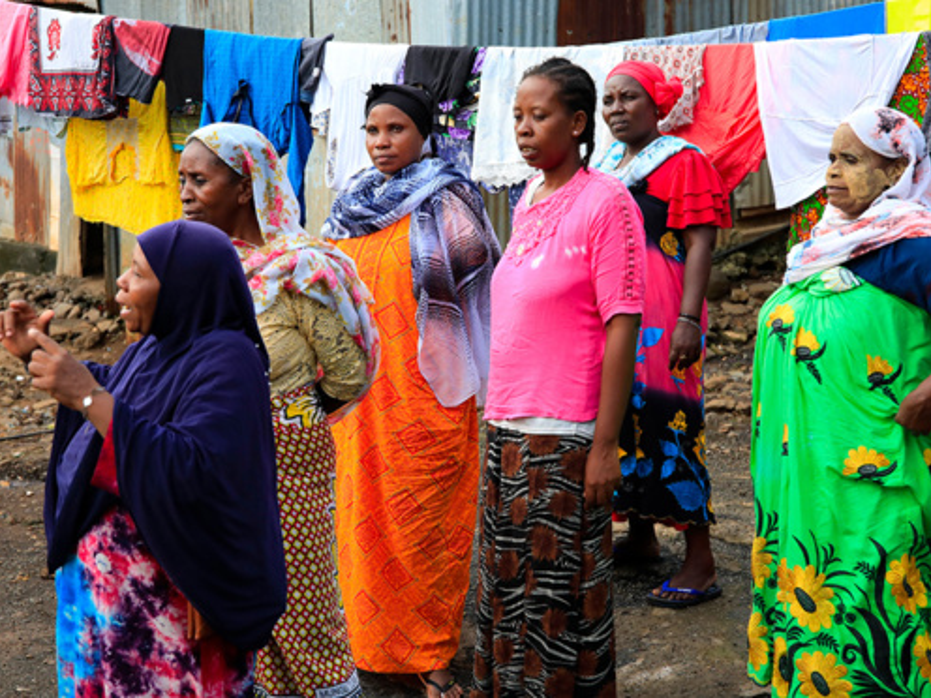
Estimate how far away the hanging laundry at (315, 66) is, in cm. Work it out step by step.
Edges: (328, 35), (306, 106)
Actual size ≈ 40.3 cm
Apparent size = √((328 - 306)² + (106 - 35)²) = 74 px
Focal length ≈ 1140 px
Distance = focal length × actual size / apparent size = 1140 × 40.3 / 74 = 620.8 cm
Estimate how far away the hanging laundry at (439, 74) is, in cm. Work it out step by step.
Edges: (403, 75), (472, 75)
Actual size ≈ 34.9 cm
Apparent size = 472 - 403 = 69 px
Distance = focal length × actual size / apparent size = 1140 × 34.9 / 69 = 576.6 cm
